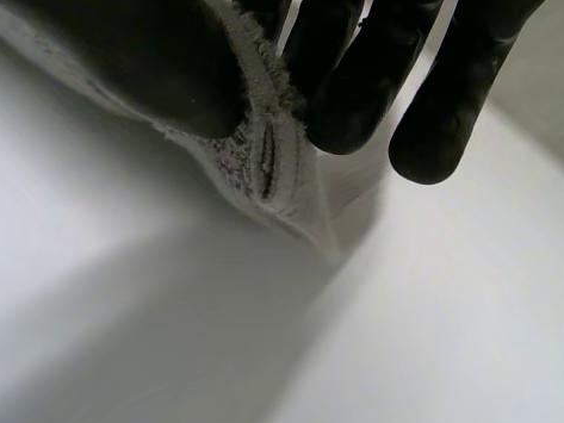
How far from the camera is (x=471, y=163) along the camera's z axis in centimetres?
50.2

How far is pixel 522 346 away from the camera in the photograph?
381 mm

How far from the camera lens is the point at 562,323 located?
0.417 meters

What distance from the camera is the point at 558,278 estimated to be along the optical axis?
0.452m

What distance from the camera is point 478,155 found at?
0.519 meters

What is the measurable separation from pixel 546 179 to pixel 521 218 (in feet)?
0.359

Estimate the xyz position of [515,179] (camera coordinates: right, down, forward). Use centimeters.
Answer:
(26.2, -3.6, 52.5)

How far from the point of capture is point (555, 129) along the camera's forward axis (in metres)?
0.585

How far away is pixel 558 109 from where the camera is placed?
574 mm

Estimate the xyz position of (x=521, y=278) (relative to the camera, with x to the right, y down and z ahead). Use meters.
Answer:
(0.216, 0.060, 0.428)

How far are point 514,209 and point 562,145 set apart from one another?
0.173 m

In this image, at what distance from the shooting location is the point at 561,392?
0.371 m

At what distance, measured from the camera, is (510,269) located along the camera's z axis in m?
0.427

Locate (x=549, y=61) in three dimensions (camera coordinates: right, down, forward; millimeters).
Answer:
(324, -182, 559)

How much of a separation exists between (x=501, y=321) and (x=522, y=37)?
0.370 m
